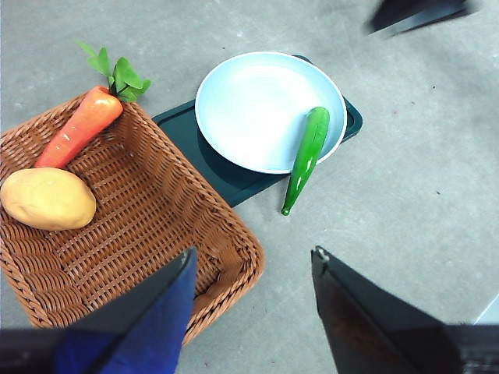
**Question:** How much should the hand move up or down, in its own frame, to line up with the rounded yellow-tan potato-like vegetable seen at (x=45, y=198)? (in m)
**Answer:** 0.06 m down

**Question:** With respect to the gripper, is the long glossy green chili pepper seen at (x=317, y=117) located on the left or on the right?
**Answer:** Right

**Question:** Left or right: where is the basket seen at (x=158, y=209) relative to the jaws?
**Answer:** Left

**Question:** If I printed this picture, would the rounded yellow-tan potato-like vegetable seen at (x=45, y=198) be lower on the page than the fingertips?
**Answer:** No

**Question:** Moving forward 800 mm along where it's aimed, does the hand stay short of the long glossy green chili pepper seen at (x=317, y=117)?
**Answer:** No

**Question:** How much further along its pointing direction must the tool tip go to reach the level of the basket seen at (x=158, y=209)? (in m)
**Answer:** 0.26 m

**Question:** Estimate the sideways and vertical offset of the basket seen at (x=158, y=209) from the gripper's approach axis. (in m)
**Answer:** 0.11 m left / 0.09 m down

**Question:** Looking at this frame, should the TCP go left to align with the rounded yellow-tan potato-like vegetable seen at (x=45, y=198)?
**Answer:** Yes

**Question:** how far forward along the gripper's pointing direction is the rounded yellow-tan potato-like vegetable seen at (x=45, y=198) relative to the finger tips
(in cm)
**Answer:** 20 cm

